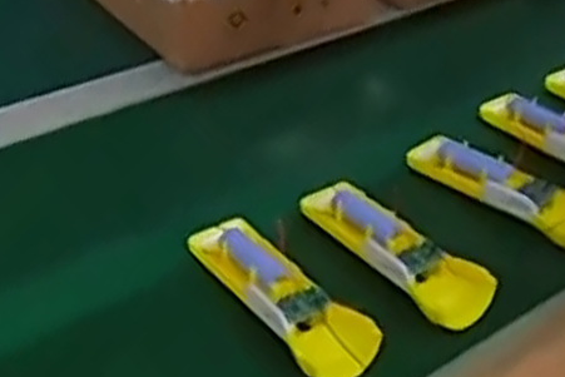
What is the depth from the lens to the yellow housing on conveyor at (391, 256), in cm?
70.4
